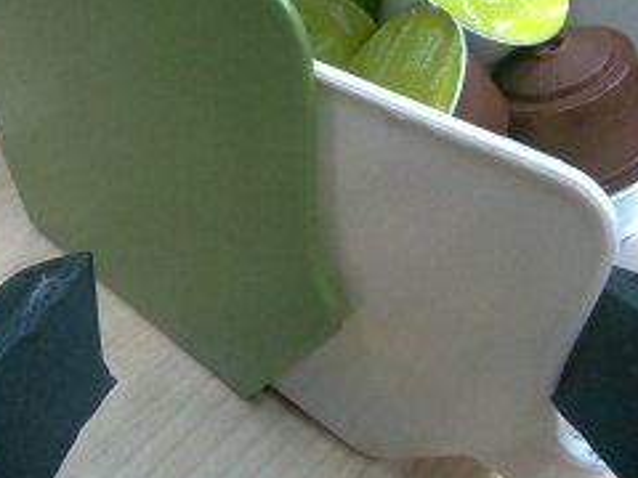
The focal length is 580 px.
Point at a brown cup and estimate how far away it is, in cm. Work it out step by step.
Pixel: (594, 118)
Edges: (543, 46), (631, 182)
Span in the image = √((631 − 543)² + (182 − 46)²) = 162 px
Real span ≈ 4.2 cm
Distance = focal length × real span / span in the image = 580 × 4.2 / 162 = 15.0 cm
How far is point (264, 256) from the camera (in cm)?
12.4
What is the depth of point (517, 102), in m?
0.151
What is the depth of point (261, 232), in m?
0.119
